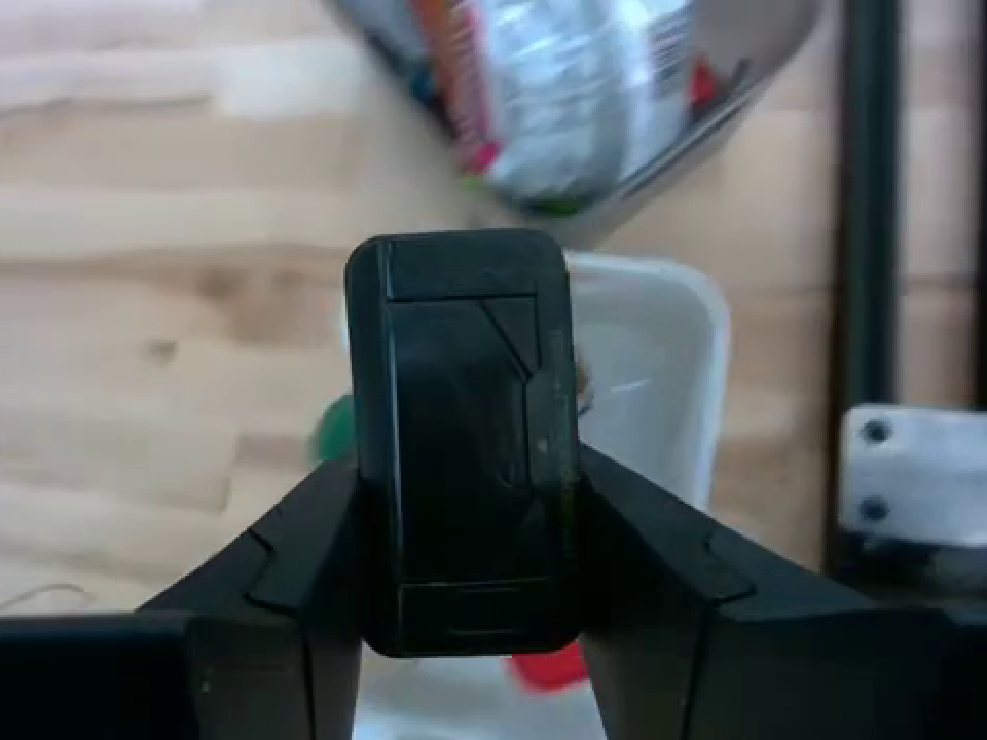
Q: Planning a pinch grasp on the dark rectangular packet: how wide is it? Give it in cm. Leave out the unit.
A: 3.0
Q: What's the real length of the dark rectangular packet, longest dimension? Give it in cm. Leave out the unit.
A: 5.6
Q: Range to the dark rectangular packet? Give it in cm. Leave out the unit.
A: 8.9
